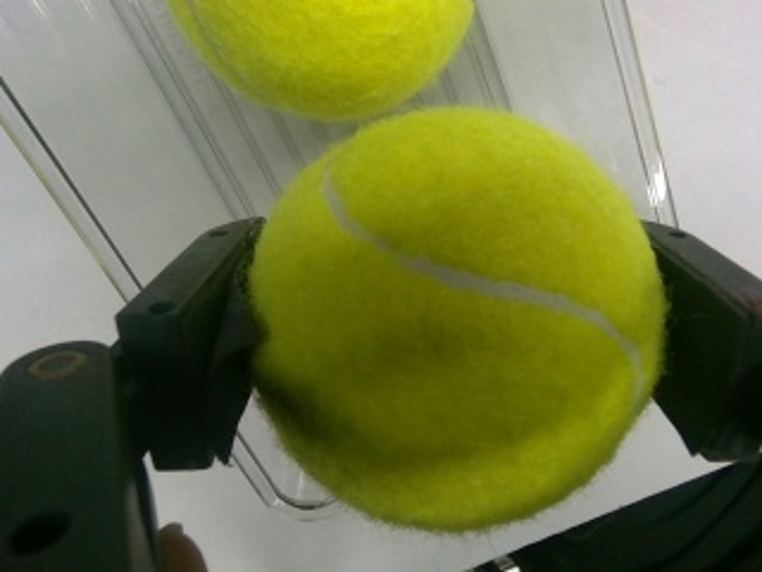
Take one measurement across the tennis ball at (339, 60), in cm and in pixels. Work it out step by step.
True span ~ 4.9 cm
Endpoints: (205, 60), (446, 60)
Apparent span = 446 - 205 = 241 px
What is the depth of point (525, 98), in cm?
16.0
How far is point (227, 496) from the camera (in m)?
0.20
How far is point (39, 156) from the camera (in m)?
0.15
